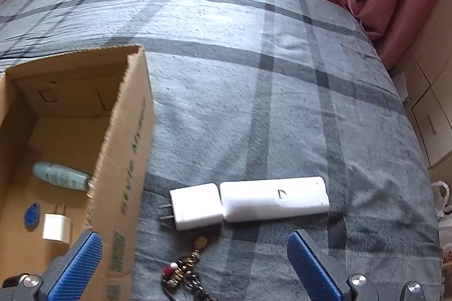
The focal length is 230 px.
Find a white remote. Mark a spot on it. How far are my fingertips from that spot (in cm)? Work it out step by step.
Where the fingertips would meet: pixel (197, 229), depth ≈ 12.9 cm
White remote: pixel (284, 197), depth ≈ 24.7 cm
Forward = object depth - fingertip depth = 24.7 - 12.9 = 11.8 cm
Right of the fingertips ≈ 9.9 cm
Down from the fingertips ≈ -0.1 cm
Total distance = sqrt(forward^2 + right^2 + down^2) = sqrt(11.8^2 + 9.9^2 + (-0.1)^2) = 15.4 cm
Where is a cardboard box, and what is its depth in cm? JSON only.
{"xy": [79, 110], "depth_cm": 29.8}
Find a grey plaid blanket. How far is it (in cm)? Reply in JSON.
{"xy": [269, 83], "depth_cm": 35.9}
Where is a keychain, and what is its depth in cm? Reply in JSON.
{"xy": [180, 271], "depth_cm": 21.8}
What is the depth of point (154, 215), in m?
0.25
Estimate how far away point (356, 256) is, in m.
0.21
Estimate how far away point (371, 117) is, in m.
0.33
